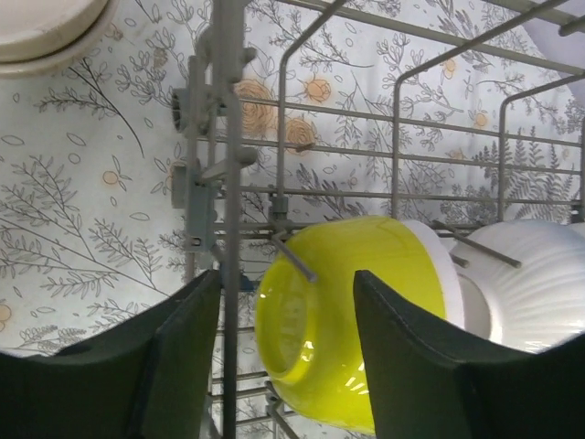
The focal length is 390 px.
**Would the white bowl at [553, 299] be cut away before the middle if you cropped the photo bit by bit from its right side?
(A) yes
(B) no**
(A)

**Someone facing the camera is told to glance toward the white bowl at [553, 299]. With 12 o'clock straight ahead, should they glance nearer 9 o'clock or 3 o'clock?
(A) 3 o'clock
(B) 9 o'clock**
(B)

